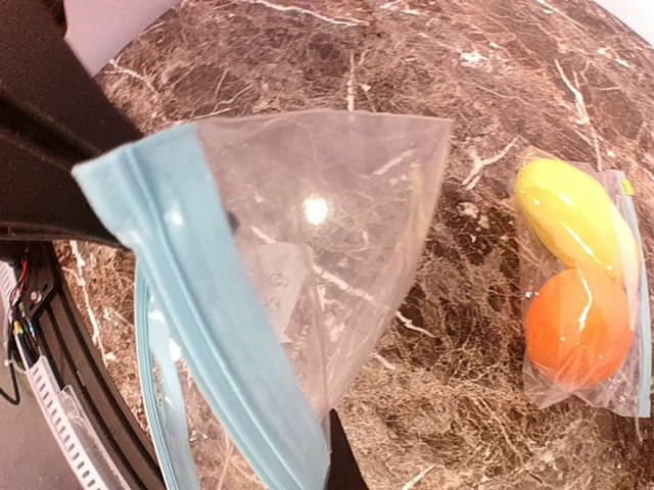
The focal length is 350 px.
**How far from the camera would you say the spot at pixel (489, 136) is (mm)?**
260 mm

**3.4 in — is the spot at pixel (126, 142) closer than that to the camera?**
yes

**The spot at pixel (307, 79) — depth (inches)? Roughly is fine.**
12 in

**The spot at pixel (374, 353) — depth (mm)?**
238 mm

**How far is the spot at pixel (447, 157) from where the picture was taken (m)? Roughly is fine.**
0.26 m

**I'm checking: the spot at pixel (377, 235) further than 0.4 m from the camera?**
no

